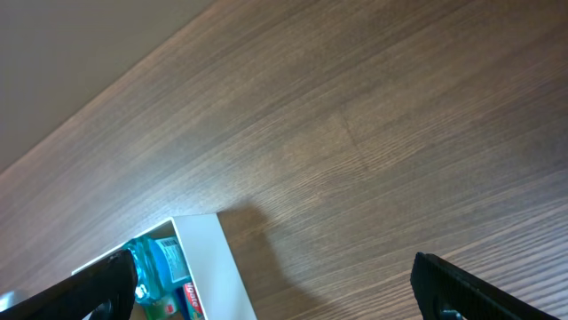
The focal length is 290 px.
please estimate depth for the container at [209, 258]
Answer: 14.8 inches
What's the range from the camera to the surface at [198, 83]?
Answer: 19.0 inches
Compared with the surface at [524, 185], is the surface at [162, 42] farther from the camera?
Answer: yes
Find the distance between the surface at [115, 183] and the camera.
Answer: 20.4 inches
Need depth of the surface at [221, 91] from the camera.
Answer: 18.4 inches
What is the true 3D distance from the surface at [221, 91] to the container at [209, 258]?
Answer: 10.1 inches
